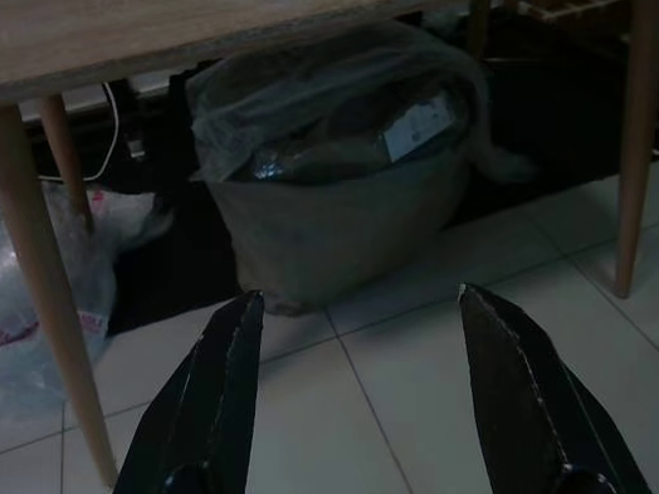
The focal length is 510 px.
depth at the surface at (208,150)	84.0 centimeters
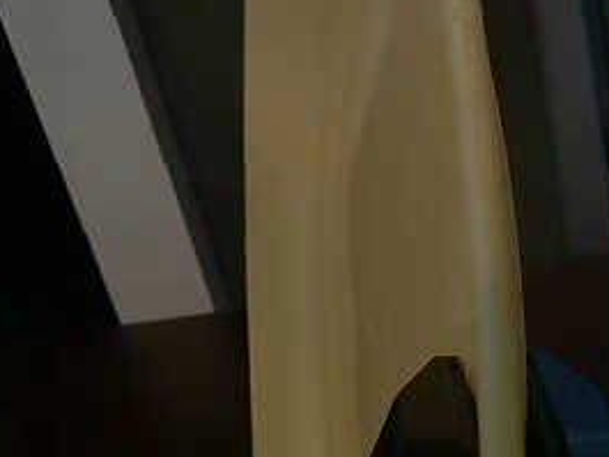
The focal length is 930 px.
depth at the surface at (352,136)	18.6 centimeters
